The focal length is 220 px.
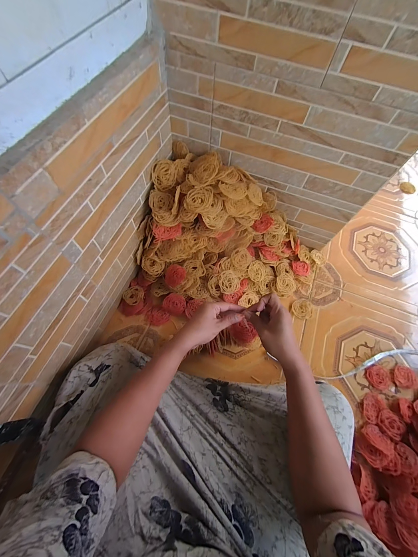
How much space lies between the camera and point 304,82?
39.0 centimetres

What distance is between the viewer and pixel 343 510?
30.6 cm

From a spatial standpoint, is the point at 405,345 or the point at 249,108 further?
the point at 405,345

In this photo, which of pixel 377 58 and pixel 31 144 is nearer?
pixel 31 144

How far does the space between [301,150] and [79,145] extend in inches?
16.70

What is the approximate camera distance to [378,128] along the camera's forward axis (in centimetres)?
40.8

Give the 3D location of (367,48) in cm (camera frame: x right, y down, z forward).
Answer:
(23.5, -34.1, 33.3)

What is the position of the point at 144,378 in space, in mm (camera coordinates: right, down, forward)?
(-105, 162, 364)

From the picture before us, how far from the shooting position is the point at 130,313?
0.60m

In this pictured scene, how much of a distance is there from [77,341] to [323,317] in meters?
0.63

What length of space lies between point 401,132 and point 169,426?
2.199ft

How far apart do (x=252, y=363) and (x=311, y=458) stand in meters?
0.24

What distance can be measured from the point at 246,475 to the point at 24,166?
0.54 m

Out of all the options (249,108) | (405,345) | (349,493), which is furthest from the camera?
(405,345)

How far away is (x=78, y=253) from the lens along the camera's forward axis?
0.39 meters

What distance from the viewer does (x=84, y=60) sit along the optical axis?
0.986ft

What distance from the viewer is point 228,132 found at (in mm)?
509

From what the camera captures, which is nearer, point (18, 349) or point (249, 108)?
point (18, 349)

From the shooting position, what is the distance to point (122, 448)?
0.33 m

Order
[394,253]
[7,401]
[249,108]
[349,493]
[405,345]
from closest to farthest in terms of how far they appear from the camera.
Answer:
[349,493] < [7,401] < [249,108] < [405,345] < [394,253]

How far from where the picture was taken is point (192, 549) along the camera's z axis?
313mm

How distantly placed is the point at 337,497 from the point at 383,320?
49.5 centimetres

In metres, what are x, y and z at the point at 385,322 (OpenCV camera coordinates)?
(0.504, 0.126, 0.642)
